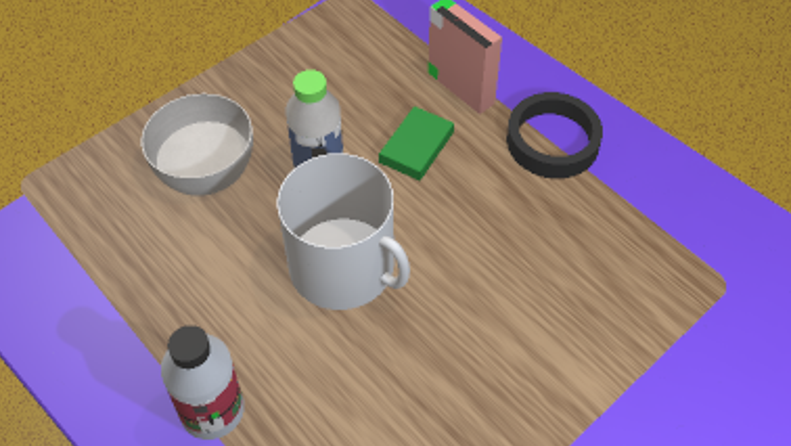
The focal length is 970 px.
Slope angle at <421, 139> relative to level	0°
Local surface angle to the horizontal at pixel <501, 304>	0°
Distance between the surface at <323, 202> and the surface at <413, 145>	121 millimetres
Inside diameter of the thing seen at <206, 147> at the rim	106 millimetres
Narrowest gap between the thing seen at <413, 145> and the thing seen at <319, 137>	36 millimetres
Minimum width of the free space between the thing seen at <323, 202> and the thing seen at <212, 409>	101 millimetres
